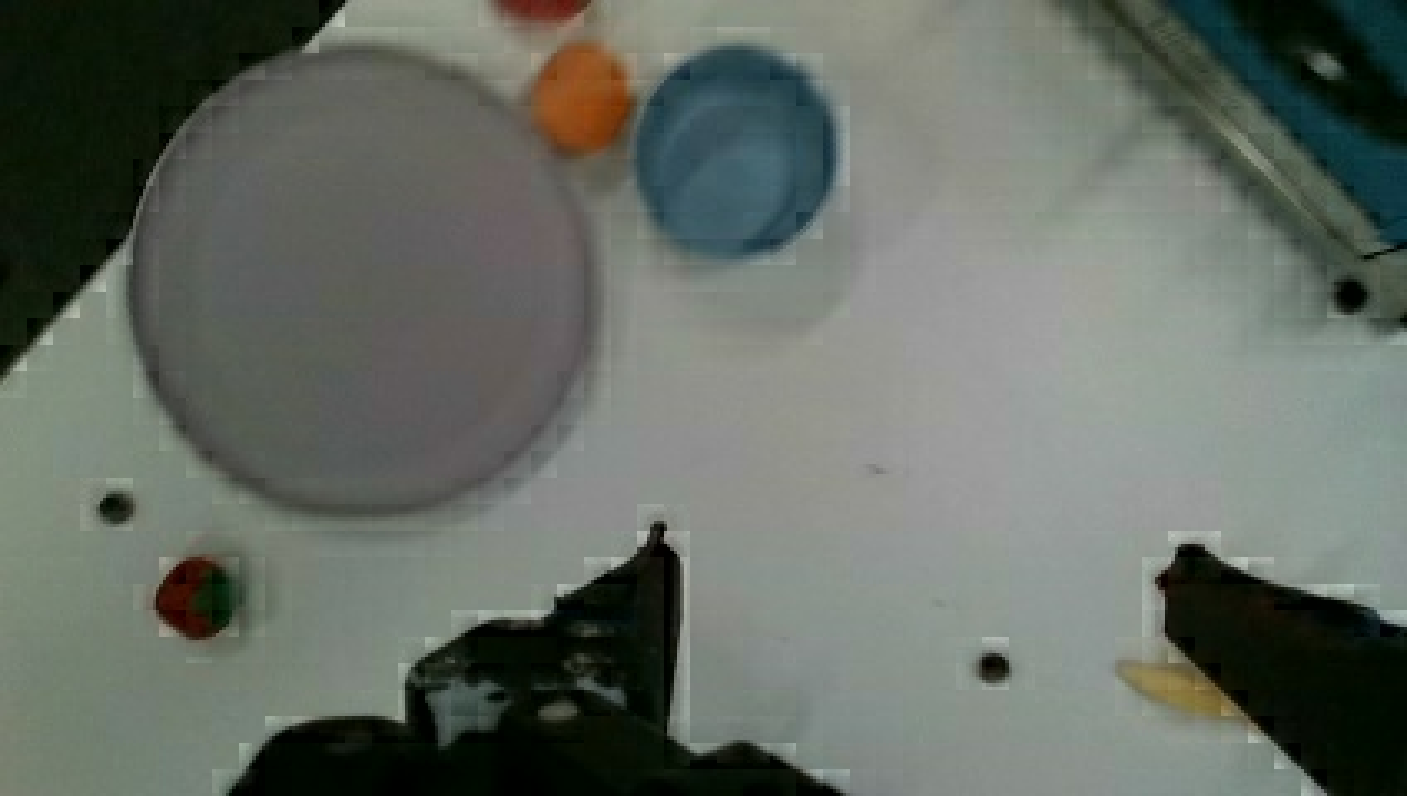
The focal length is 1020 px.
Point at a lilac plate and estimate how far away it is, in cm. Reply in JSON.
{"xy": [356, 273], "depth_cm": 53.3}
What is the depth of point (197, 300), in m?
0.531
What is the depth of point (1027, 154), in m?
0.560
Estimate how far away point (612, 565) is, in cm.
56.4
